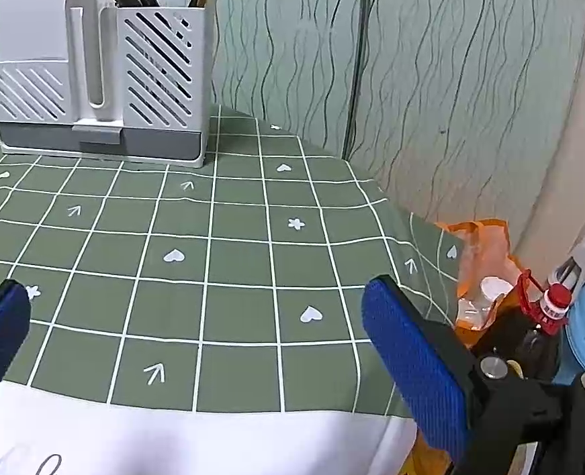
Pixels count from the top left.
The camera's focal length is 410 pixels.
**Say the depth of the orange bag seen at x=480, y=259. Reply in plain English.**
About 0.708 meters.

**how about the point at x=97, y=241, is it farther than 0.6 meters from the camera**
No.

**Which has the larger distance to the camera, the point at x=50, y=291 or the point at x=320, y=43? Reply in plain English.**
It's the point at x=320, y=43.

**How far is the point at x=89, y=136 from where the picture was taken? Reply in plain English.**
0.367 meters or so.

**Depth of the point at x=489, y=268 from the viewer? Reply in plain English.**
The camera is 0.698 meters from the point at x=489, y=268.

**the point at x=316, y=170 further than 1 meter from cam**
No.

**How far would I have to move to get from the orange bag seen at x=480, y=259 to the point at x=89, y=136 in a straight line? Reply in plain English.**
Straight line: 0.665 meters.

